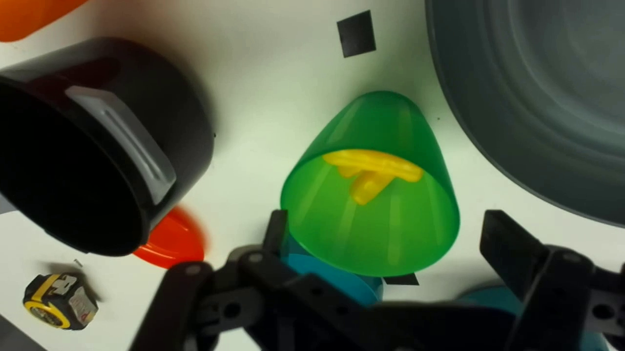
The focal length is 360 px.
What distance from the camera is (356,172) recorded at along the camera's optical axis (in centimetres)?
20.8

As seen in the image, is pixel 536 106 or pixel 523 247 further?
pixel 536 106

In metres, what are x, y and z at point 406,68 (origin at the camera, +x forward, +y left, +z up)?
(0.195, -0.050, 0.059)

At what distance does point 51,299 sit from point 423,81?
468 mm

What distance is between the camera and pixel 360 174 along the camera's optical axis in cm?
20.7

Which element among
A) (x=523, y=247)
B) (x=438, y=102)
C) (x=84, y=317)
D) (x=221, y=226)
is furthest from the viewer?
(x=84, y=317)

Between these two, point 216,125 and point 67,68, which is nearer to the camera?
point 67,68

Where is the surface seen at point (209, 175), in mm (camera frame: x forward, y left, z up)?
(284, 83, 1)

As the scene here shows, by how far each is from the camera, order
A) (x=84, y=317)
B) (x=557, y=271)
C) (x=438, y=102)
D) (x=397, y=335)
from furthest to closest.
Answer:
(x=84, y=317) > (x=438, y=102) > (x=557, y=271) > (x=397, y=335)

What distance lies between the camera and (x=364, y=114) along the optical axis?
6.64 inches

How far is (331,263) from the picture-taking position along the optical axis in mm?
183

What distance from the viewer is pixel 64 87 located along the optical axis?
0.160 m

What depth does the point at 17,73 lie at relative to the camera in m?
0.157

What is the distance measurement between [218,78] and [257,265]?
0.503 feet

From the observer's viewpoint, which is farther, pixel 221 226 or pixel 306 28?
pixel 221 226

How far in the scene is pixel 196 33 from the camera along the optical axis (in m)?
0.211

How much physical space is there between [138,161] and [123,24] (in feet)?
0.350

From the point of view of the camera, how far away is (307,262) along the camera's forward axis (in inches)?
11.63

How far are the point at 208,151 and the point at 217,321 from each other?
0.139m

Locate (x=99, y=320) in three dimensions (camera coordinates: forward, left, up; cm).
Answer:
(54.3, 32.5, -21.8)

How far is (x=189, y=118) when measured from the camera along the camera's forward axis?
0.677 feet

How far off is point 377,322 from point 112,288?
1.574 ft

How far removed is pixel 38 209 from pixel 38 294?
278 mm
